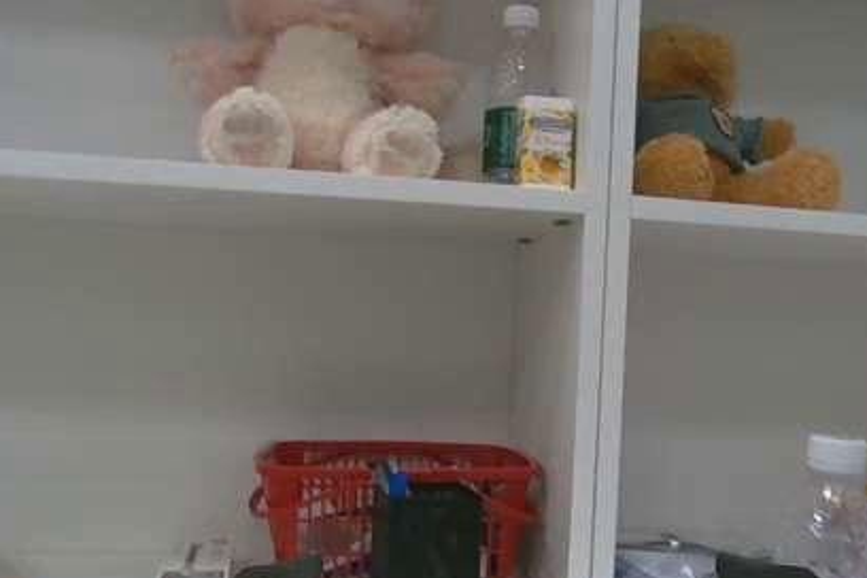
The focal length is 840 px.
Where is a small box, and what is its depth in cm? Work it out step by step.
Pixel: (545, 115)
Edge pixels: (544, 185), (548, 98)
Span in the image = √((548 - 544)² + (185 - 98)²) = 87 px
Physical span ≈ 7.0 cm
Depth = focal length · physical span / span in the image = 840 · 7.0 / 87 = 67.6 cm
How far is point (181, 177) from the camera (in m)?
0.60
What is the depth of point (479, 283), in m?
0.88
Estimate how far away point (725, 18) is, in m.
0.92
